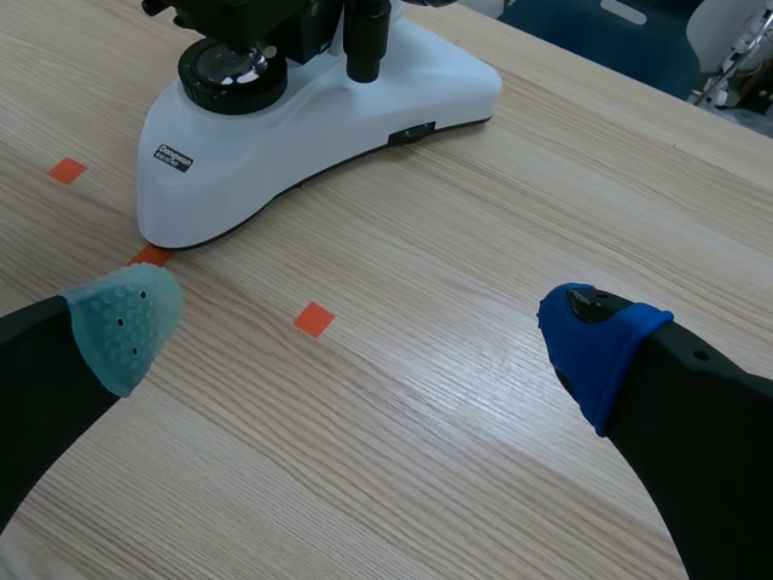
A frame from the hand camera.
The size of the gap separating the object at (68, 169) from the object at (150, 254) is 8.3 centimetres.
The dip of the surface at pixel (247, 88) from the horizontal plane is 13 degrees.
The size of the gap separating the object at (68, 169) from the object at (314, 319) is 19.6 centimetres.
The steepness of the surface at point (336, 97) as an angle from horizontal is 42 degrees.
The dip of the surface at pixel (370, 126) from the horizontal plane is 83 degrees.
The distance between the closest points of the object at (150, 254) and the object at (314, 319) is 9.6 centimetres.
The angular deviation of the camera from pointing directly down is 29 degrees.
